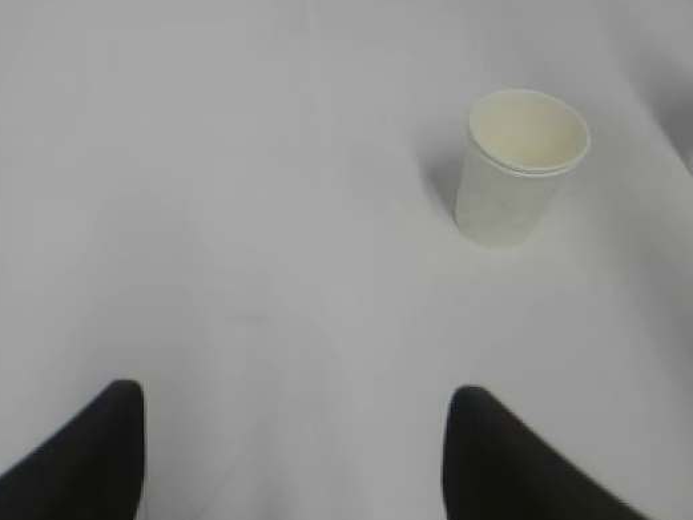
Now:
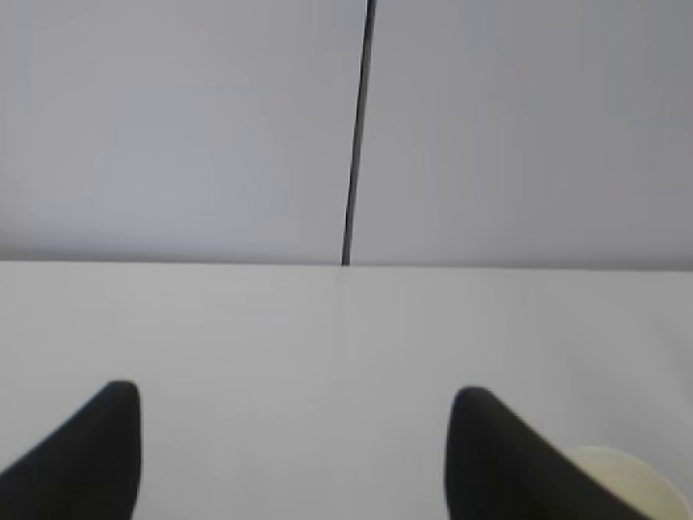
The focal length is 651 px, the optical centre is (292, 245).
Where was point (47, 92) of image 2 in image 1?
out of view
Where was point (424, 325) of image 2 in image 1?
[488, 33]
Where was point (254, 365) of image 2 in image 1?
[321, 68]
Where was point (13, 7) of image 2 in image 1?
out of view
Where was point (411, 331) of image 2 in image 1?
[474, 39]
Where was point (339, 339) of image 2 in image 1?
[403, 46]
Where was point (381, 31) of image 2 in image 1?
out of view
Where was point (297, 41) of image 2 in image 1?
out of view
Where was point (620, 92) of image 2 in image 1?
out of view
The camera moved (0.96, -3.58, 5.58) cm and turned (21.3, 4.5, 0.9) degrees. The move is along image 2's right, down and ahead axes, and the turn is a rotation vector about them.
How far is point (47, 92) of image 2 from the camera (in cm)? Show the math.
Same point in image 1: out of view, so can't triangulate
Depth ≈ 57.3 cm
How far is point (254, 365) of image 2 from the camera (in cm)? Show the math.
Same point in image 1: (321, 68)
Lens distortion: small
Without the rotation = (321, 68) rotated by (-21.3, -4.5, -0.9) degrees = (268, 315)
Parallax in y = 315 - 365 = -50 px
Pixels from centre = 315 - 245 = 70 px
Depth = (focal length * move down - pixels from centre * move ahead) / parallax = (651 * (-3.58) - 70 * 5.58) / (-50) = (-2330.58 - 390.6) / (-50) = -2721.18 / (-50) = 54.4 cm
